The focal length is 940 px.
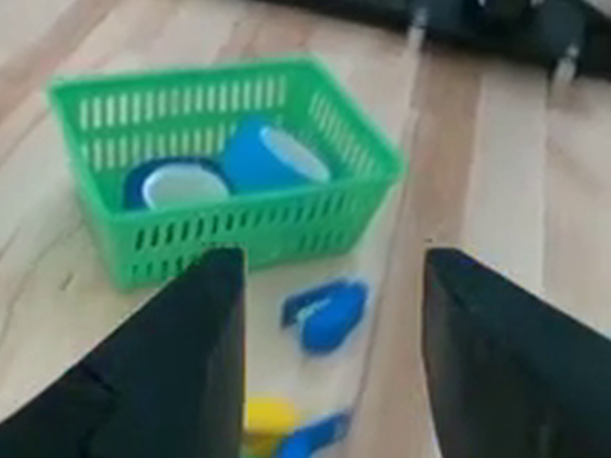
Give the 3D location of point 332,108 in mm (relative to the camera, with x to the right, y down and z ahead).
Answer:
(14, -65, 496)

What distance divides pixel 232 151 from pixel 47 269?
106 mm

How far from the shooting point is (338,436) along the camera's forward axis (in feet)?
1.273

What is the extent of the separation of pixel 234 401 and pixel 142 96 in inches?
16.06

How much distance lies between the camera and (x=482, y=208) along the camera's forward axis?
20.81 inches

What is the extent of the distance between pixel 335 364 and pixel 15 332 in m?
0.140

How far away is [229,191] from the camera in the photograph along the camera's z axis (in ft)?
1.511

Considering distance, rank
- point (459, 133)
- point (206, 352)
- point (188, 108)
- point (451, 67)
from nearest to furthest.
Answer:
1. point (206, 352)
2. point (188, 108)
3. point (459, 133)
4. point (451, 67)

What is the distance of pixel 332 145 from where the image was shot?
49.4 centimetres

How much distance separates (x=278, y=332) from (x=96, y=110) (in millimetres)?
149

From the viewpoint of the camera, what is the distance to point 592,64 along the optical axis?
666 millimetres

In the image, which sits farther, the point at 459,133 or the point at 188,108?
the point at 459,133

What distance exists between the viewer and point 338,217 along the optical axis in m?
0.457

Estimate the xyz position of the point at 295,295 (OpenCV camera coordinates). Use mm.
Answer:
(-5, 31, 453)

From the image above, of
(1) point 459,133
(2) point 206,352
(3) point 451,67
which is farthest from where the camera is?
(3) point 451,67

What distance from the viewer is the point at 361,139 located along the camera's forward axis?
0.473 meters

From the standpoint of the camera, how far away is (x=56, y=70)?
572mm

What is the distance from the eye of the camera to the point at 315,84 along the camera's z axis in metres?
0.509

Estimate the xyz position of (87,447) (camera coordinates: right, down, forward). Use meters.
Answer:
(-0.014, 0.014, 0.063)

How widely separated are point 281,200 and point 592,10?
0.364 meters

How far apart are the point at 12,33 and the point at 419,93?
0.273 metres

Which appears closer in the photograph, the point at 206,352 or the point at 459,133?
the point at 206,352
